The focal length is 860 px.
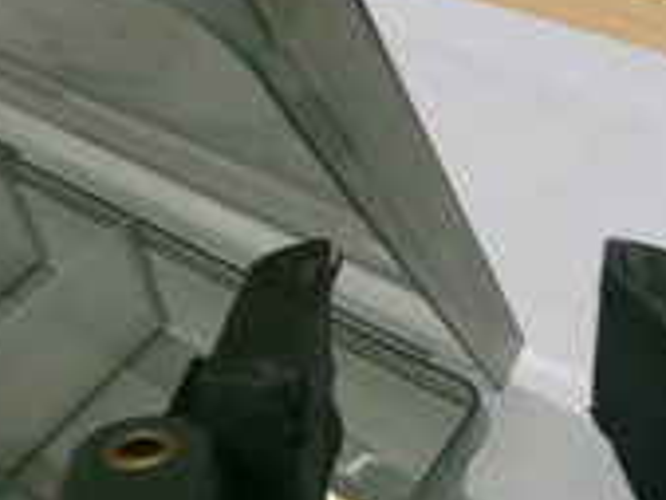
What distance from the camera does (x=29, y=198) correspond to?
0.240m

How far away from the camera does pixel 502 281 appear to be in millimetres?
244

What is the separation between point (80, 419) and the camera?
220 mm

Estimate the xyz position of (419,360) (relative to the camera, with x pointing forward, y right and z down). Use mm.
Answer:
(174, 18, 23)

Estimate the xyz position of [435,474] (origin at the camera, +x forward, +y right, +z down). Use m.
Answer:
(0.159, 0.019, 0.042)

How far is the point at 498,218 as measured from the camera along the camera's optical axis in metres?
0.263

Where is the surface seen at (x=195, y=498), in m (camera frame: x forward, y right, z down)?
(0.064, -0.010, 0.018)

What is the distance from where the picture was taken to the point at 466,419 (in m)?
0.164

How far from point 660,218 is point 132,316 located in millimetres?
158

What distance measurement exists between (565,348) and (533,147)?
0.085 metres

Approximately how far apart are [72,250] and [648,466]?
0.631 ft

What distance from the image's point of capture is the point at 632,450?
3.48 inches

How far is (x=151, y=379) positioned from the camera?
22.8cm

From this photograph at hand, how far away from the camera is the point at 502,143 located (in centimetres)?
28.8

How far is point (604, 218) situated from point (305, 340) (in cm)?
19.9

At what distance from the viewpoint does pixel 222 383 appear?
74mm
